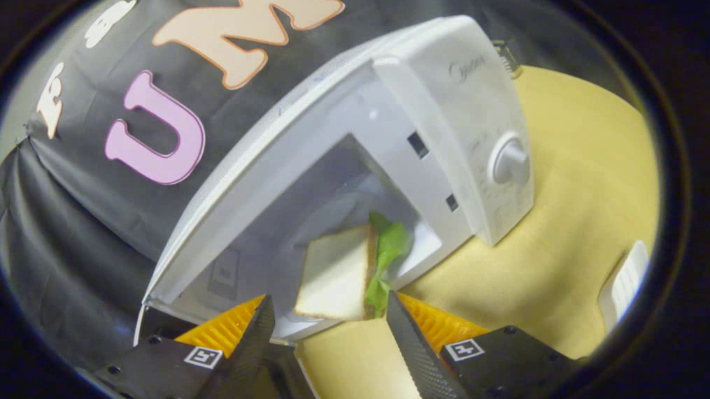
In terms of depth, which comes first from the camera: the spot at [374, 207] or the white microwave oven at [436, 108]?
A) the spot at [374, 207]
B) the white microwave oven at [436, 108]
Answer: B)
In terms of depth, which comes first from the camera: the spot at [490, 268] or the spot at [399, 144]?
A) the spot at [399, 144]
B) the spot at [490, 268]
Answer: A)
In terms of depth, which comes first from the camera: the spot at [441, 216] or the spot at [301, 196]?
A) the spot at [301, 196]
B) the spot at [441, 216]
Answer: B)
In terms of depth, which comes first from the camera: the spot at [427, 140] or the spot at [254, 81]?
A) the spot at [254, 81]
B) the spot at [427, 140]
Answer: B)
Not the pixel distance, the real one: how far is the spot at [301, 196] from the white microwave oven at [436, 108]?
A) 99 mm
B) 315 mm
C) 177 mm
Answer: B)
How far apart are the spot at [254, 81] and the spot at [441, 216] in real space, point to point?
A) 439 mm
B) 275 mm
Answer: A)
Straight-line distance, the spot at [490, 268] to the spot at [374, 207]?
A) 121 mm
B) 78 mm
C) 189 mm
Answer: C)
